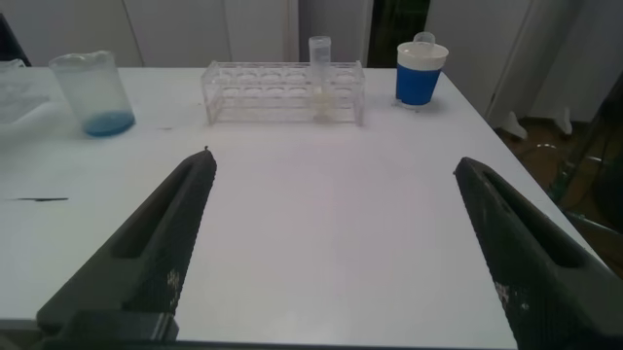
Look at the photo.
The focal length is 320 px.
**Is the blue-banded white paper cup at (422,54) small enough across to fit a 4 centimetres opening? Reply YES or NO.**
NO.

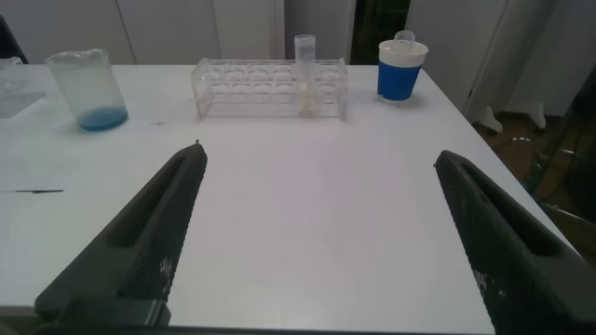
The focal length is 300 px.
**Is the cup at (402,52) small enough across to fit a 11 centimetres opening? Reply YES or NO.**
YES.

